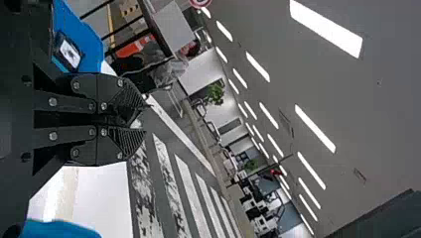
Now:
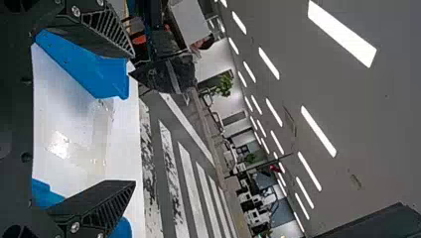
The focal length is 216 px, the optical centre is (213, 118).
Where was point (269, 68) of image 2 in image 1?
[259, 72]
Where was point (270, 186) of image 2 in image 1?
[274, 191]
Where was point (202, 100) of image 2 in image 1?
[195, 111]
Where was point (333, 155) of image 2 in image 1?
[332, 151]
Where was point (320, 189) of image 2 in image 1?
[324, 188]
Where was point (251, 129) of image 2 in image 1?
[248, 135]
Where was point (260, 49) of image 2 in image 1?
[248, 53]
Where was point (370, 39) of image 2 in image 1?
[354, 28]
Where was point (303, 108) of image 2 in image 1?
[297, 107]
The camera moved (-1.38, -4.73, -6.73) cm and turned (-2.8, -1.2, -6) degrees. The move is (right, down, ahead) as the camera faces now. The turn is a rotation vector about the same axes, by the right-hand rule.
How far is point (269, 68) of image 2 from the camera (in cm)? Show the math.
Match in image 1: (259, 72)
Lens distortion: small
Without the rotation = (259, 72) rotated by (2.8, 1.2, 6) degrees = (269, 66)
Parallax in y = 66 − 68 = -2 px, too small to triangulate
Depth by eye ≈ 596.1 cm
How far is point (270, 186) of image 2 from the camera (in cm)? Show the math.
Match in image 1: (274, 191)
Lens distortion: small
Without the rotation = (274, 191) rotated by (2.8, 1.2, 6) degrees = (271, 186)
Parallax in x = 271 − 270 = 1 px, too small to triangulate
Depth by eye ≈ 943.4 cm
